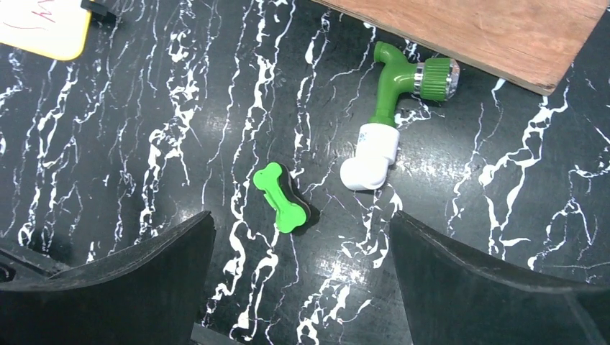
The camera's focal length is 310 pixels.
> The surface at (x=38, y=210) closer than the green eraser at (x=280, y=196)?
no
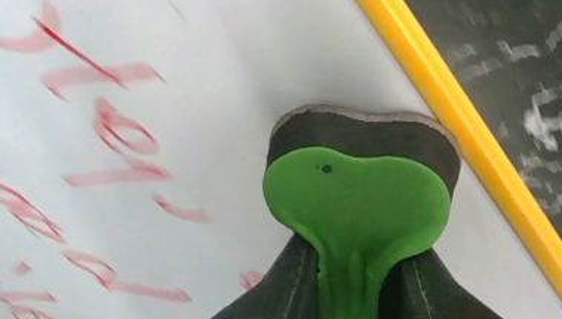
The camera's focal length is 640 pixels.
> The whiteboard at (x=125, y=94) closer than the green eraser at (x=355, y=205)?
no
